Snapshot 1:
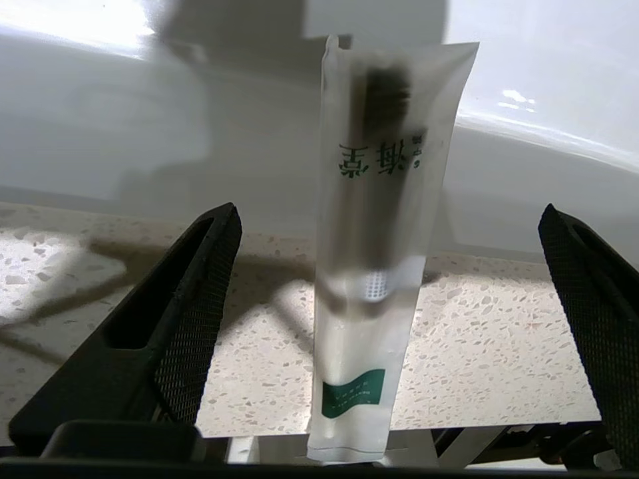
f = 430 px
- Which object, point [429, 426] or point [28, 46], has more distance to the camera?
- Point [429, 426] sits farther back.
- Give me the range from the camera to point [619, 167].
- It's about 11.1 inches away.
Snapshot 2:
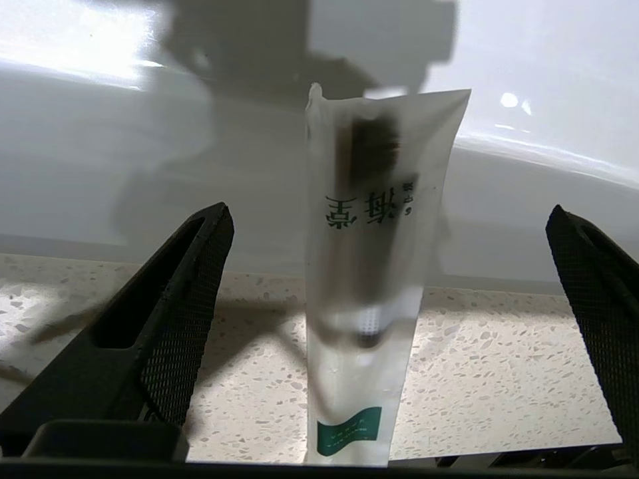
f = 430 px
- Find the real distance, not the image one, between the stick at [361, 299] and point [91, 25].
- That's roughly 6.7 inches.
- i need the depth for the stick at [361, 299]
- Its depth is about 4.8 inches.
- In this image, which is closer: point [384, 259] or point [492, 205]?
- The closer one is point [384, 259].
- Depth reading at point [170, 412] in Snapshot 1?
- Estimated at 3.3 inches.
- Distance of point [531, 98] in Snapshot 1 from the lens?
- Somewhere near 10.0 inches.
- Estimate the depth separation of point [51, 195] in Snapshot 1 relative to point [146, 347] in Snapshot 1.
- Roughly 2.4 inches farther from the camera.
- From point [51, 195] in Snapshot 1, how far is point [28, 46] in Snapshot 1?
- roughly 3.6 inches
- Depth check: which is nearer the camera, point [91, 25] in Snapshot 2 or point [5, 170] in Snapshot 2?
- Closer: point [5, 170] in Snapshot 2
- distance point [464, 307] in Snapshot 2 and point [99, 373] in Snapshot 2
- Roughly 4.9 inches in a straight line.
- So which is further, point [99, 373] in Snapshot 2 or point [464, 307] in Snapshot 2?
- Point [464, 307] in Snapshot 2 is deeper.
